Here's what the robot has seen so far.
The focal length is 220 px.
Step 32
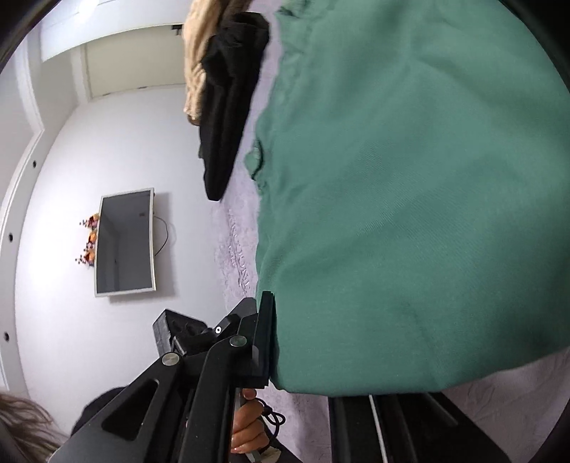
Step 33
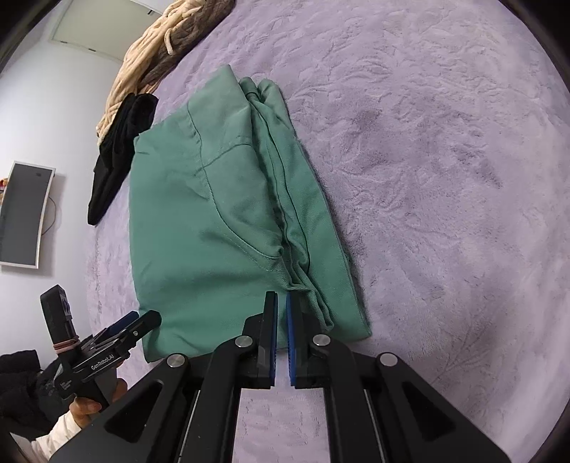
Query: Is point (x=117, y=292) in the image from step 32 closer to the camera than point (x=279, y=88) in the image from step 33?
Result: no
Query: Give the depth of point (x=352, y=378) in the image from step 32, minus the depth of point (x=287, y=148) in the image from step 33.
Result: -9.5 cm
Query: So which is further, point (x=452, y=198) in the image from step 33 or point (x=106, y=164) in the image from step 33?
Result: point (x=106, y=164) in the image from step 33
